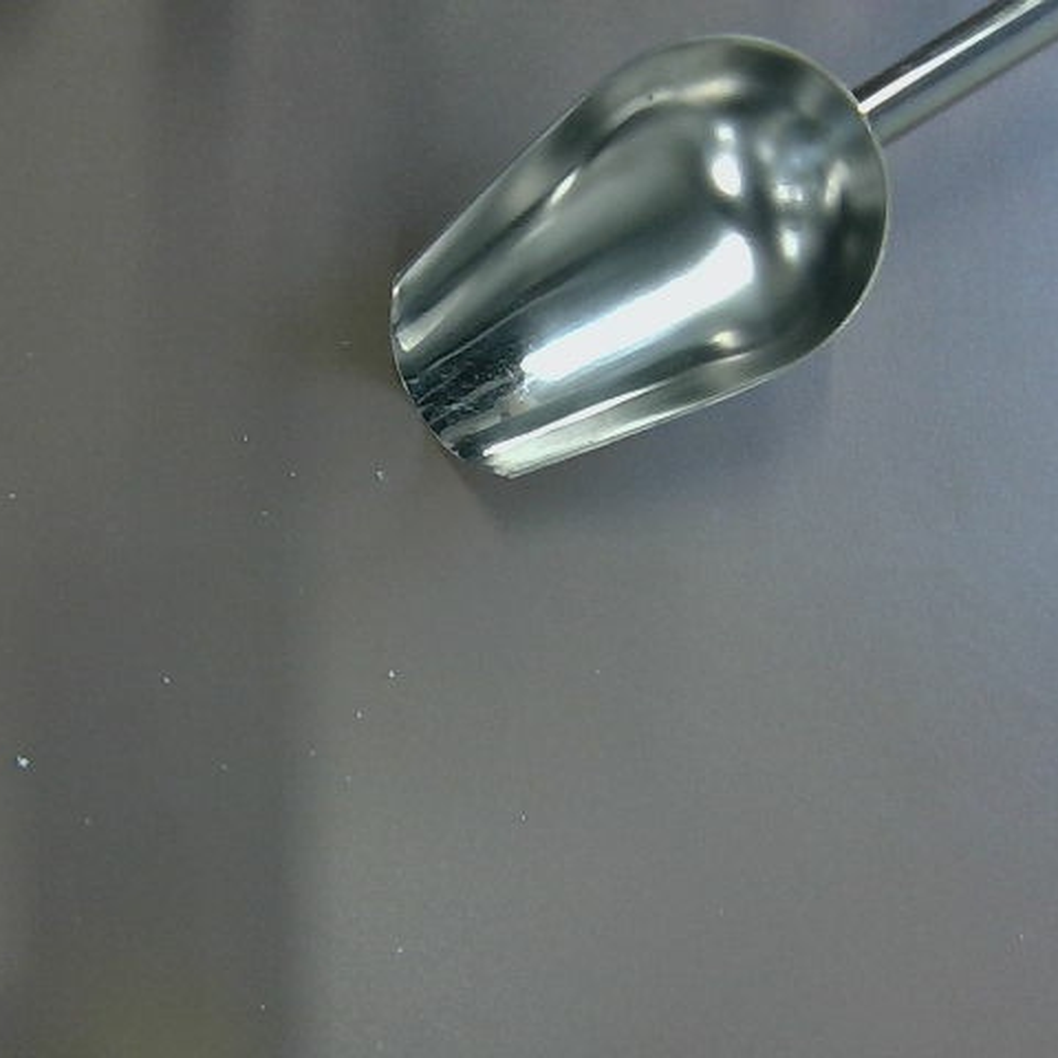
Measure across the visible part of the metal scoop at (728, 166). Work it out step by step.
Real size ≈ 9.4 cm
Opposite edges: (634, 60), (856, 309)
Size in the image = sqrt((856 - 634)^2 + (309 - 60)^2) = 334 px
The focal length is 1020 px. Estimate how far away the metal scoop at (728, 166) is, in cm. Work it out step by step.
Distance from the camera = focal length * real size / size in the image = 1020 * 9.4 / 334 = 28.7 cm
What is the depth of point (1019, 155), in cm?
32.7
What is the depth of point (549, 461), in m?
0.315
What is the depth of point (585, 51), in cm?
32.5
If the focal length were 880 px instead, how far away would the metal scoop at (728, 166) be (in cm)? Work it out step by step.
Distance from the camera = focal length * real size / size in the image = 880 * 9.4 / 334 = 24.8 cm
